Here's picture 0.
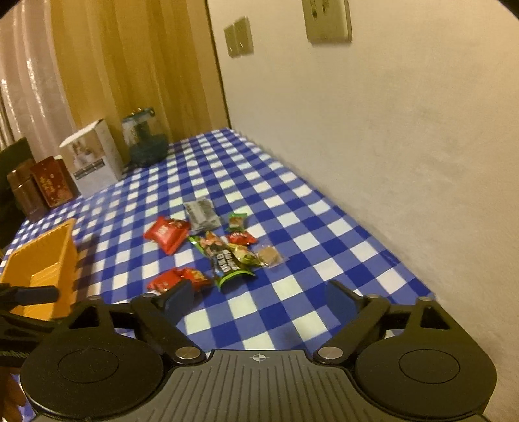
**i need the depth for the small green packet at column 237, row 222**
36.2 cm

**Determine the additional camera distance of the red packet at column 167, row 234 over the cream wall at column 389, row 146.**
12.6 cm

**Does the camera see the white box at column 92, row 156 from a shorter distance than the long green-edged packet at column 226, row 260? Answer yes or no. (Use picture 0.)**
no

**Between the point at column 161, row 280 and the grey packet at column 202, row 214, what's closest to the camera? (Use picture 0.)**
the point at column 161, row 280

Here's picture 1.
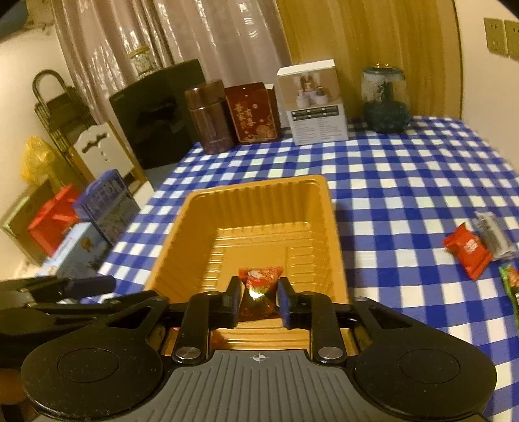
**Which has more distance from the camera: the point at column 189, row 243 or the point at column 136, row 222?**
the point at column 136, row 222

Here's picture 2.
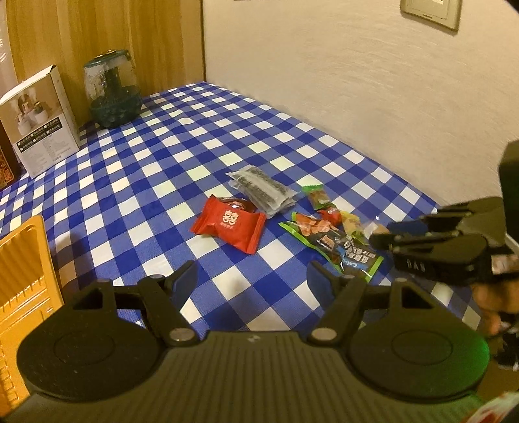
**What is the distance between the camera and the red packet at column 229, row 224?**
24.3 cm

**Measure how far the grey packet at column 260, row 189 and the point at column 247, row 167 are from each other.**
5.2 cm

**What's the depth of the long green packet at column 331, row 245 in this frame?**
22.8 cm

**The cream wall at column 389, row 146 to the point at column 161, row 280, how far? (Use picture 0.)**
30.7 cm

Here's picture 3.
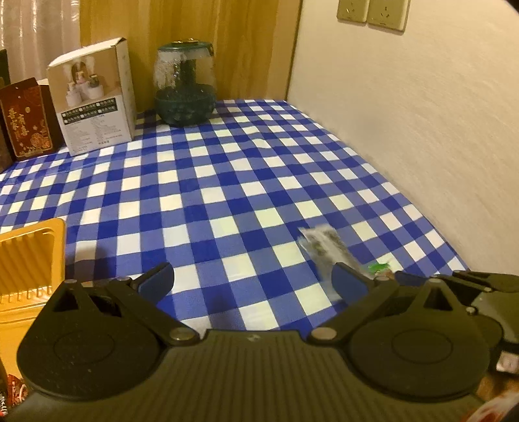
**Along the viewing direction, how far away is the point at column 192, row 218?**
27.3 cm

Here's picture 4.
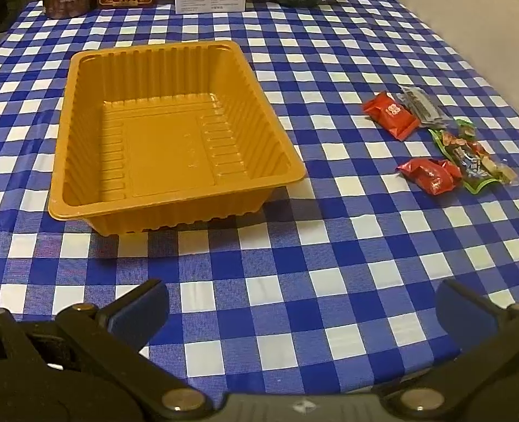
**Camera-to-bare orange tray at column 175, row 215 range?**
34.8 cm

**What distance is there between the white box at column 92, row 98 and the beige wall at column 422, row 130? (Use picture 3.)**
52.3 cm

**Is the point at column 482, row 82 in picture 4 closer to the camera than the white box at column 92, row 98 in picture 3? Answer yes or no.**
no

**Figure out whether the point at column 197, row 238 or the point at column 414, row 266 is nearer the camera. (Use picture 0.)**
the point at column 414, row 266

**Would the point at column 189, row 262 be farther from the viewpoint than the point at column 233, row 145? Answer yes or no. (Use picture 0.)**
no

